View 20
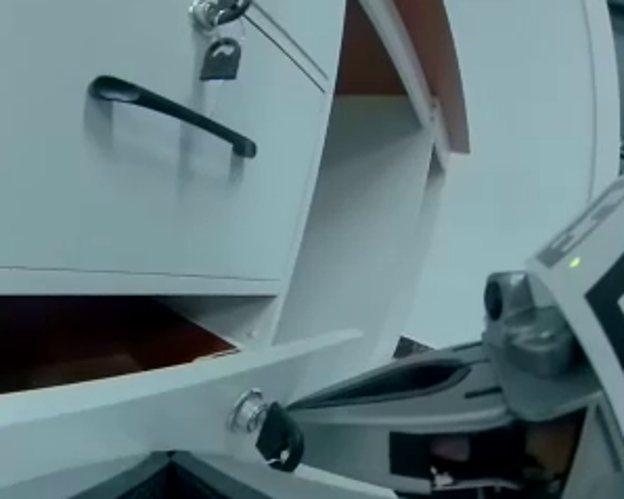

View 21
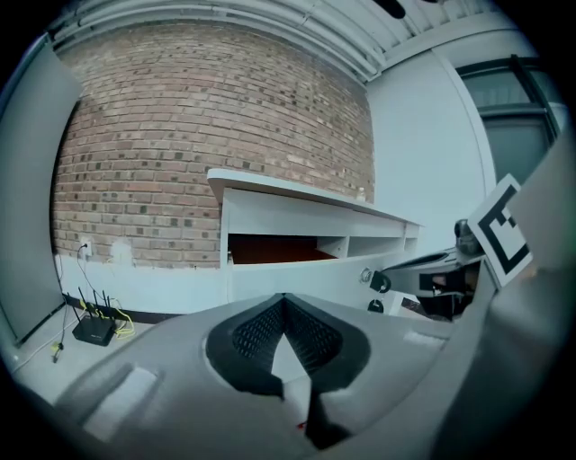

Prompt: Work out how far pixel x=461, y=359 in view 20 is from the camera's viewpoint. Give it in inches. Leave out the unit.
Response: 6.0

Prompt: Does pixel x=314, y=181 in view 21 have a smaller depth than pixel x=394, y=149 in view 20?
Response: no

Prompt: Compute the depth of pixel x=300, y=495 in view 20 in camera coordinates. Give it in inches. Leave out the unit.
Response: 2.8

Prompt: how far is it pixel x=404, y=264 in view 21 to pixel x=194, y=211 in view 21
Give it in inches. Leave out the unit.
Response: 32.0

